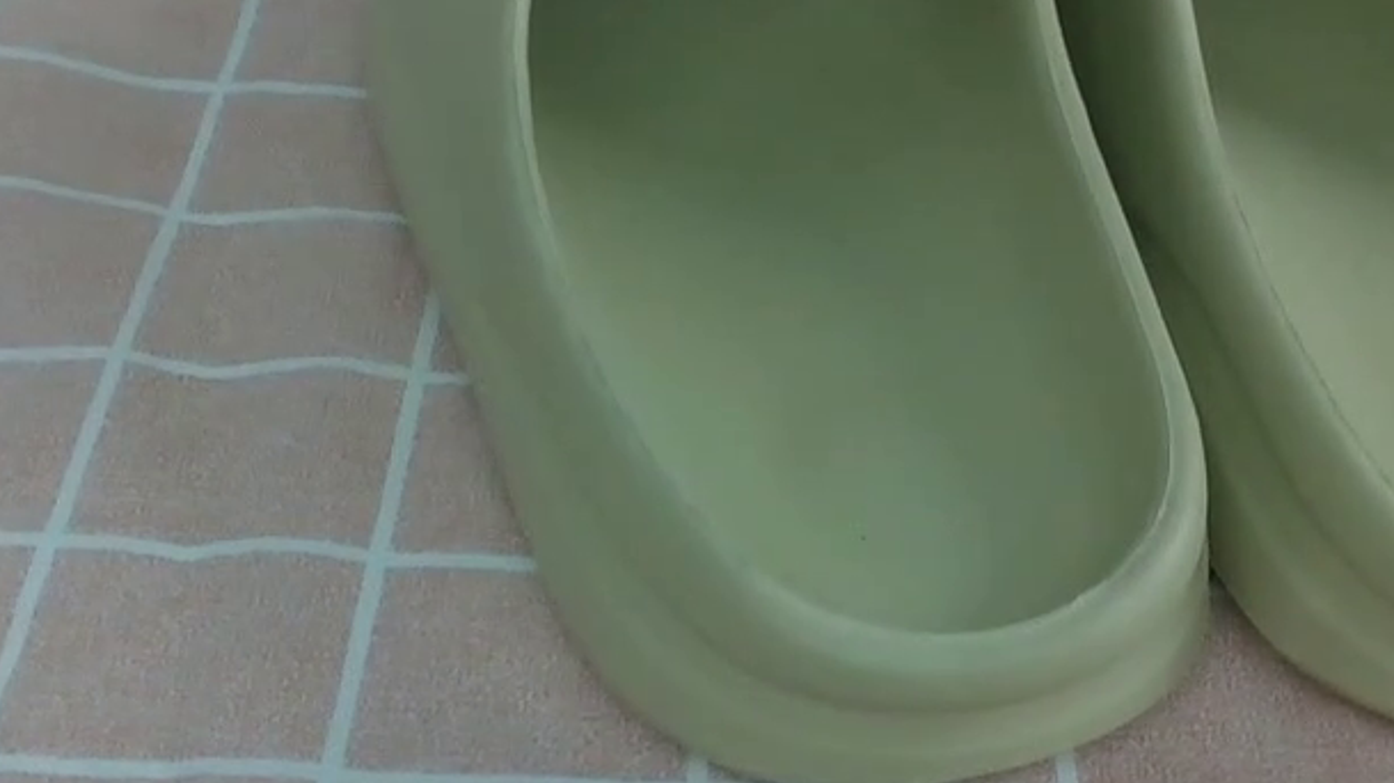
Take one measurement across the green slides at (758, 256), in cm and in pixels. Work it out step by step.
Physical span ≈ 9.8 cm
Edges: (458, 345), (1100, 157)
Span in the image = √((1100 − 458)² + (345 − 157)²) = 669 px
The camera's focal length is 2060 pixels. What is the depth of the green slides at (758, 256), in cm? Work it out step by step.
Depth = focal length × physical span / span in the image = 2060 × 9.8 / 669 = 30.2 cm
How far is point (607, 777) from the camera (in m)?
0.274
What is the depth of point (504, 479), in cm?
31.5
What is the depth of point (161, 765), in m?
0.277
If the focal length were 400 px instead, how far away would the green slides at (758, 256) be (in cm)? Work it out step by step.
Depth = focal length × physical span / span in the image = 400 × 9.8 / 669 = 5.9 cm
